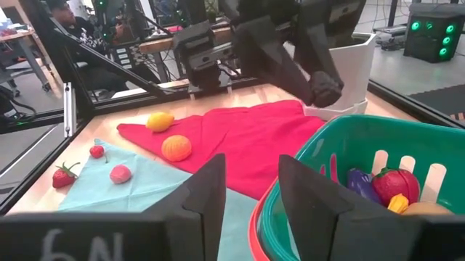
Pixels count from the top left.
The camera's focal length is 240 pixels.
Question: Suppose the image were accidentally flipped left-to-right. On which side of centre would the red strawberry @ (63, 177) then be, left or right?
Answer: right

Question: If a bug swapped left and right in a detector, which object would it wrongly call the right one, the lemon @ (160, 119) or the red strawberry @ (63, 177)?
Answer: the red strawberry

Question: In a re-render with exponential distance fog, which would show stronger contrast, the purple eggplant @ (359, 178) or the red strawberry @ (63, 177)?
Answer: the purple eggplant

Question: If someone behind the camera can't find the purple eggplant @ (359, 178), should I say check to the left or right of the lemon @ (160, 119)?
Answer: right

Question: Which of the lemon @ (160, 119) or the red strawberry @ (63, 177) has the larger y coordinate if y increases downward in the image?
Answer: the red strawberry

